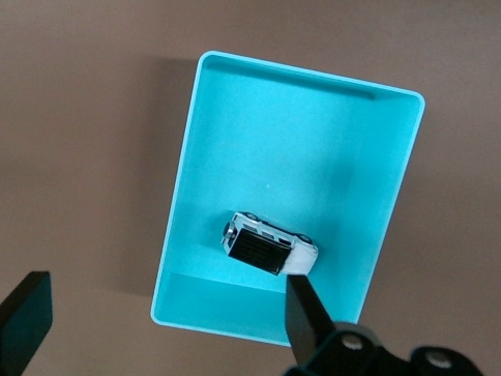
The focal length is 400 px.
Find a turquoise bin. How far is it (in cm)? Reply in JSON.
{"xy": [302, 148], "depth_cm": 51.7}
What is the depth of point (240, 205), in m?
0.531
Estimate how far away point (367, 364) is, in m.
0.097
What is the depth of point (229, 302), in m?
0.505
